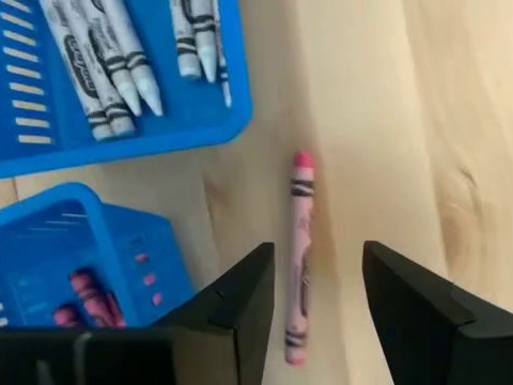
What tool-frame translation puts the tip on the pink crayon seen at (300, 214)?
0.007 metres to the left, then 0.000 metres up, then 0.030 metres forward
